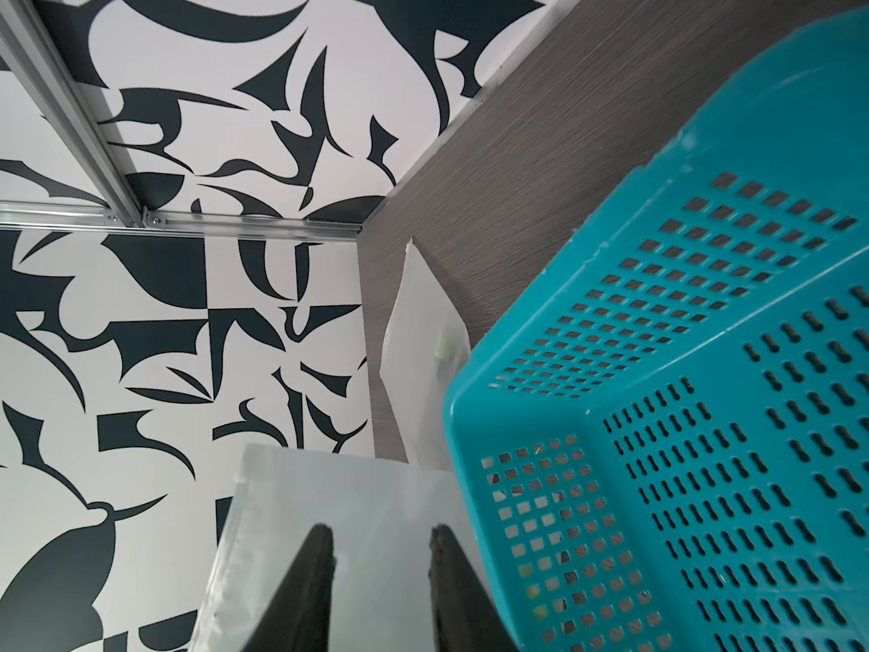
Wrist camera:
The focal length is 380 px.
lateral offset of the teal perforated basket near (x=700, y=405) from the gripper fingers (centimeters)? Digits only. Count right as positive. 18.3
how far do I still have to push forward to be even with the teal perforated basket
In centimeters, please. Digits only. 11.9
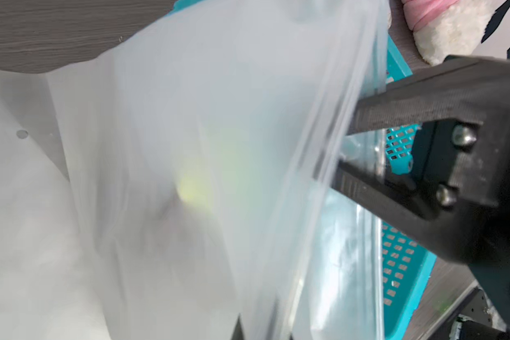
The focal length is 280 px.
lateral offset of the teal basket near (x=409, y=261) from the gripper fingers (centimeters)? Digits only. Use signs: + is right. 17.2
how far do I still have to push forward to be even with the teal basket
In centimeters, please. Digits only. 16.4
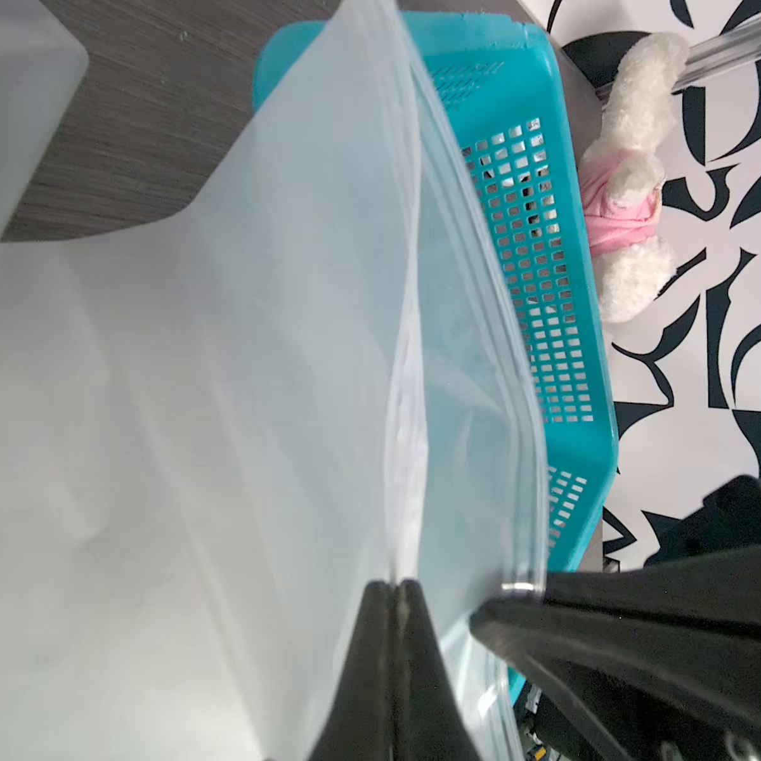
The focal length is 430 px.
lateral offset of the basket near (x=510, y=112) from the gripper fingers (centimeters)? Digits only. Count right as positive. 9.2
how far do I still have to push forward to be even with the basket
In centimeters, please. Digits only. 29.4
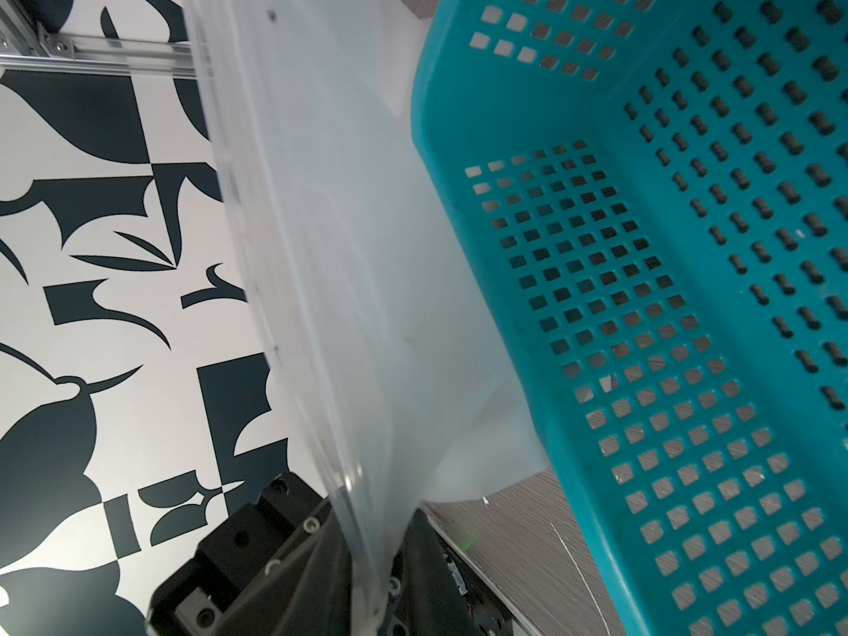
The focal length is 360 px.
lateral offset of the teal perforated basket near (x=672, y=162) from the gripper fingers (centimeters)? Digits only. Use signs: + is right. 14.2
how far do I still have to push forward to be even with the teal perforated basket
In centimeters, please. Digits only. 13.4
